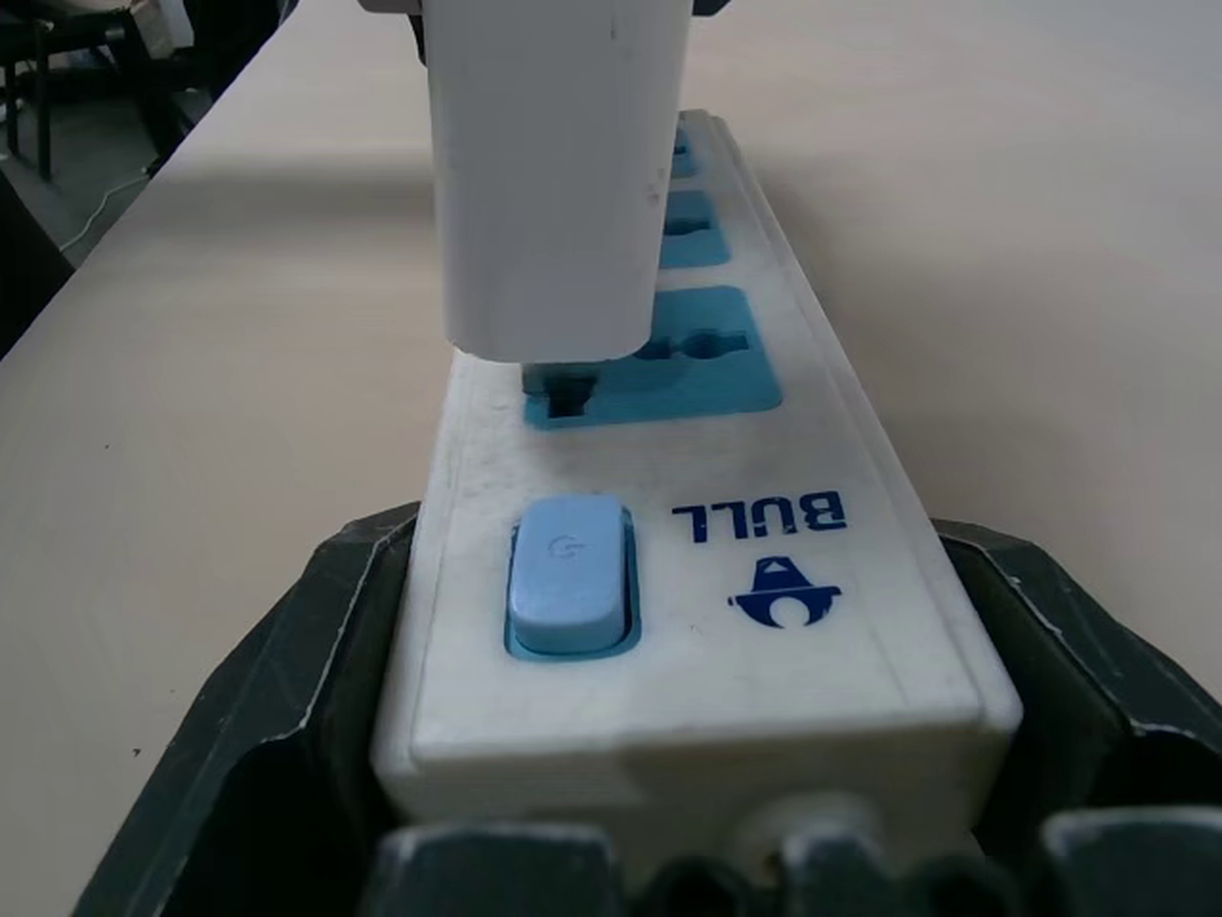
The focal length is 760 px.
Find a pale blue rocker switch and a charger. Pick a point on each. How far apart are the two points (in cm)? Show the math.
Pale blue rocker switch: pixel (569, 574), depth: about 7.0 cm
Charger: pixel (554, 174), depth: about 7.0 cm
Offset in the image plane: about 3.7 cm
Depth offset = 7.0 - 7.0 = 0.0 cm
Straight-line distance = sqrt(offset in the image plane^2 + depth offset^2) = sqrt(3.7^2 + 0.0^2) = 3.7 cm
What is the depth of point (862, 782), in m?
0.064
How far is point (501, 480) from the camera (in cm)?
8.5
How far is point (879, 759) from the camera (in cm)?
6.2
